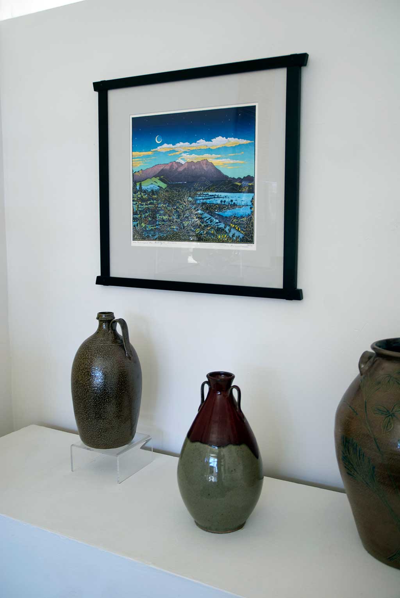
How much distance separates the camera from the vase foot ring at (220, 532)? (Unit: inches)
61.8
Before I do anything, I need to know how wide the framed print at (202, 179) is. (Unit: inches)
22.1
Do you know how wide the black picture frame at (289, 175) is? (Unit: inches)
21.6
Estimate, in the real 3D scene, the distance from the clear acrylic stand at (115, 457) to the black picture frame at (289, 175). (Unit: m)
0.830
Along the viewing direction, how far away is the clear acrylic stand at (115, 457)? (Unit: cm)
190.0
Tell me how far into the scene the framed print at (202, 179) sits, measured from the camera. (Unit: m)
1.823
